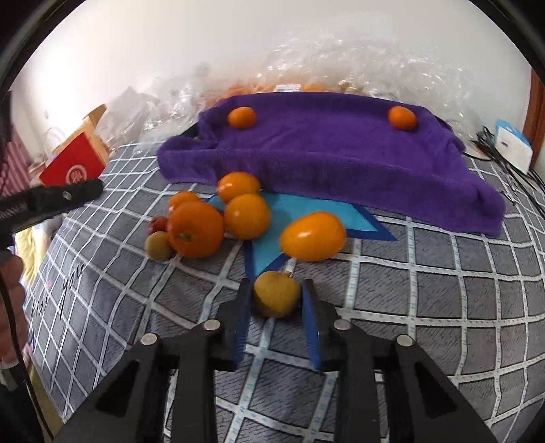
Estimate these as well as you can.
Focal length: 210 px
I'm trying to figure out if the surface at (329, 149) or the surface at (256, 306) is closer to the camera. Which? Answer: surface at (256, 306)
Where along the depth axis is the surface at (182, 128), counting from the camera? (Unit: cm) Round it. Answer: 31
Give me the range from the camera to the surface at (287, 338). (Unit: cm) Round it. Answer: 11
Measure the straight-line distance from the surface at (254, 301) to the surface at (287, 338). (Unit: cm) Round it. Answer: 3
